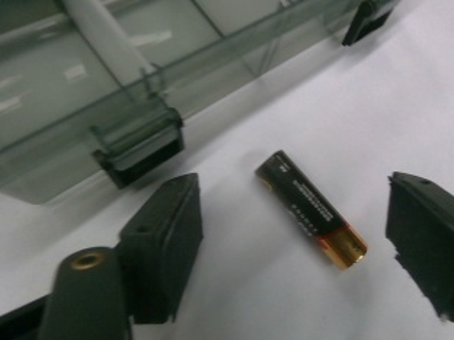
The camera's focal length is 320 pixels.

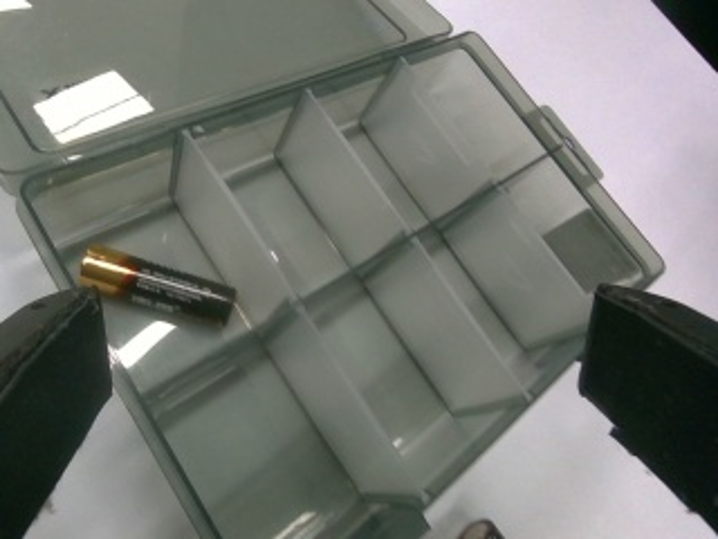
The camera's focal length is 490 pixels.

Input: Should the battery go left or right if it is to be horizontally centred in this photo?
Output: Right.
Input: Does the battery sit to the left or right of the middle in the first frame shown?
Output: Right.
